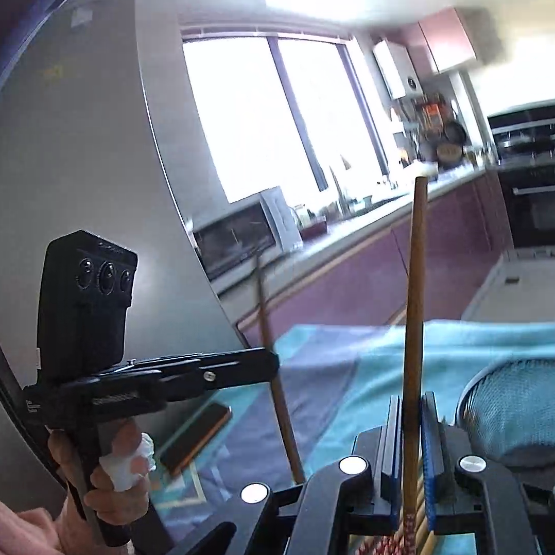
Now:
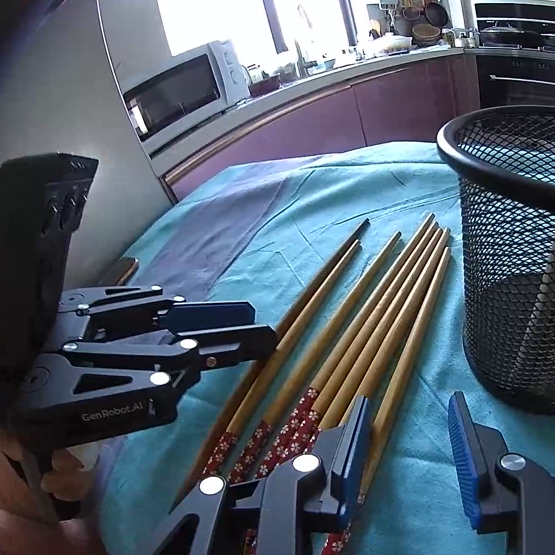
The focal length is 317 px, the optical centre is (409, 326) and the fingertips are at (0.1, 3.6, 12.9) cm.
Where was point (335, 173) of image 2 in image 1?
[392, 358]
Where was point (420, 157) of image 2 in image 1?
[455, 341]
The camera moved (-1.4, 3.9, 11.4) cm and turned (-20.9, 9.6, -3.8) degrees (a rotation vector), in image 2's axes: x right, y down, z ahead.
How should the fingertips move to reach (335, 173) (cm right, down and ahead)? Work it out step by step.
Match in image 1: (392, 358)
Lens distortion: too large to triangulate
Depth ≈ 27.5 cm
Right of the camera ≈ -7.2 cm
Down from the camera ≈ -14.8 cm
Offset = (right, down, depth) - fingertips = (-7.2, -14.8, 27.5) - (0.1, 3.6, 12.9) = (-7.3, -18.4, 14.6) cm
Between the fingers? no
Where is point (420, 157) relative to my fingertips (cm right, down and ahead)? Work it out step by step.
Match in image 1: (455, 341)
Lens distortion: too large to triangulate
Depth ≈ 27.2 cm
Right of the camera ≈ 1.1 cm
Down from the camera ≈ -16.2 cm
Offset = (right, down, depth) - fingertips = (1.1, -16.2, 27.2) - (0.1, 3.6, 12.9) = (1.0, -19.8, 14.3) cm
Between the fingers? no
